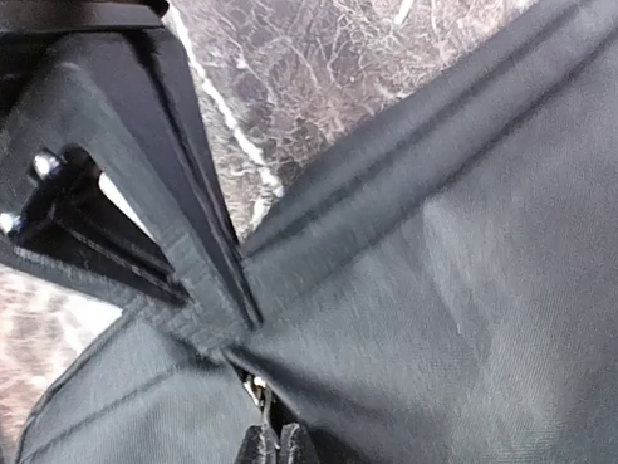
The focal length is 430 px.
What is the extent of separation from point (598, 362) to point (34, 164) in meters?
0.165

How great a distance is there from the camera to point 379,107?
0.235 meters

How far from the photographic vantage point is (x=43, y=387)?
0.213 meters

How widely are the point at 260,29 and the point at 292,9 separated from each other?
0.083 feet

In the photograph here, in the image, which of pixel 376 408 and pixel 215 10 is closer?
pixel 376 408

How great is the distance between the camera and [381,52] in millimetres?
242

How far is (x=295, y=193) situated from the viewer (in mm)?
122

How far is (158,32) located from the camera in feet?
0.326

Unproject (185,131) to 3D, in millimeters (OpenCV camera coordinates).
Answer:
(-29, -24, 98)

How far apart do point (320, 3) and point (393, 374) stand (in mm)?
231

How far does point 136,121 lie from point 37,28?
0.091ft

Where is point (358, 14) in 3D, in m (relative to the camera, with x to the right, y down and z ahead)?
(0.033, -0.137, 0.249)

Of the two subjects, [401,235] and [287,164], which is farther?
[287,164]

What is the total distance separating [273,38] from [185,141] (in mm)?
181

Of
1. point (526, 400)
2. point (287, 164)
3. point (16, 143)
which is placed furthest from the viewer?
point (287, 164)

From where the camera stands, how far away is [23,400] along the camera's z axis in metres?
0.212

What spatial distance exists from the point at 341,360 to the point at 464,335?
3.8cm

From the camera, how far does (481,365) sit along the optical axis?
0.392ft

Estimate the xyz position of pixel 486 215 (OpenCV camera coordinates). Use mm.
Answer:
(55, -5, 126)

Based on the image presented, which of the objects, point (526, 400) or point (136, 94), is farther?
point (526, 400)

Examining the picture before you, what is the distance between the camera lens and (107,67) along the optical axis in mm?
74

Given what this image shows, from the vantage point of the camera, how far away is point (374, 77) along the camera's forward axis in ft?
0.784

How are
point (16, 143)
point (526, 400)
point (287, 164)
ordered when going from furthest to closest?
point (287, 164) > point (526, 400) > point (16, 143)
